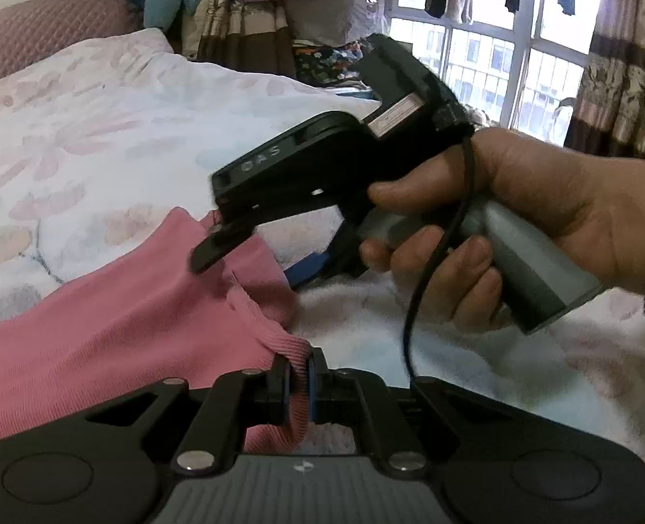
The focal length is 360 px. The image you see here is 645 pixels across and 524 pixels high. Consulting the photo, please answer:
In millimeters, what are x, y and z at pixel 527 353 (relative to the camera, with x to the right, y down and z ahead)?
(148, 64, 224)

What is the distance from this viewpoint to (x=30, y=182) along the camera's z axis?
1.344ft

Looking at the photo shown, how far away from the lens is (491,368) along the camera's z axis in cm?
21.7

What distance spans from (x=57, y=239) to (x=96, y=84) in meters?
0.926

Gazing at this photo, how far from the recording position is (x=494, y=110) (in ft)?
7.426

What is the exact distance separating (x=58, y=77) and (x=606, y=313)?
4.938ft

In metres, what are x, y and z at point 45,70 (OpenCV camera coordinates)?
(-0.991, -0.712, 0.879)

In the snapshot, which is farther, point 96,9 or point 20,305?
point 96,9

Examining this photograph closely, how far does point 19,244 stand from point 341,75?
1524 millimetres

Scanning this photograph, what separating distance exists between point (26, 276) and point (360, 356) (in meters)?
0.299

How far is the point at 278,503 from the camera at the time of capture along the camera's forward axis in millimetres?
49

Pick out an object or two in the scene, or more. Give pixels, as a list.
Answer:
- mauve quilted headboard (6, 39)
- floral bedspread (75, 107)
- window (494, 68)
- black cable (426, 276)

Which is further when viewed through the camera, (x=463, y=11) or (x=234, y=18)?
(x=463, y=11)

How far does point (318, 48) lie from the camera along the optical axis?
1.376 m

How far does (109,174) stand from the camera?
0.417 m

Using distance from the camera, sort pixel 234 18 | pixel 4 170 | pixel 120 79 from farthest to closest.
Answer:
pixel 234 18, pixel 120 79, pixel 4 170

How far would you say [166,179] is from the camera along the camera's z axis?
1.317 ft

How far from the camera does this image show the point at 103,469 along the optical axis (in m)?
0.049
